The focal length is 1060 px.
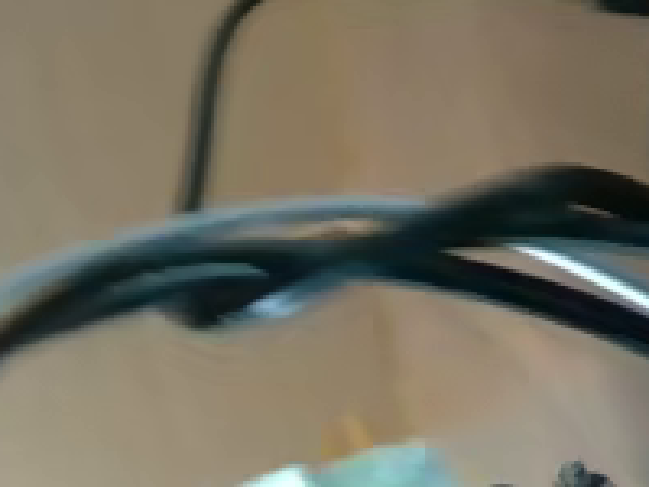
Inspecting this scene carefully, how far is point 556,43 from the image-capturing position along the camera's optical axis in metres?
0.39

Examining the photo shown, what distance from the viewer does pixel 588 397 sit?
0.48 metres

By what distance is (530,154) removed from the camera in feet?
1.50

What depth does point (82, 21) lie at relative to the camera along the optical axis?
81.6 centimetres

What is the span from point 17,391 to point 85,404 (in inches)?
2.05

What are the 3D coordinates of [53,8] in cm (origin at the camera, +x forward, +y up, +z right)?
(80.8, 17.3, -19.2)

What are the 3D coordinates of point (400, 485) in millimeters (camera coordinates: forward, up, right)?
(1015, -229, 77)

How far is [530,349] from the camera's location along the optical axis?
54.5 cm

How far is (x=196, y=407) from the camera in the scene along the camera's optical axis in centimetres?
92.7

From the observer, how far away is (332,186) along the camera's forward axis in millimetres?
890

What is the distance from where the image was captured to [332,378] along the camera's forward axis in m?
0.95

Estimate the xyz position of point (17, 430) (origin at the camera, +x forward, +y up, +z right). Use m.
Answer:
(0.900, -0.147, -0.235)

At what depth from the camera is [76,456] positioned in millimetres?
917

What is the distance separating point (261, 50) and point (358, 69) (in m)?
0.14
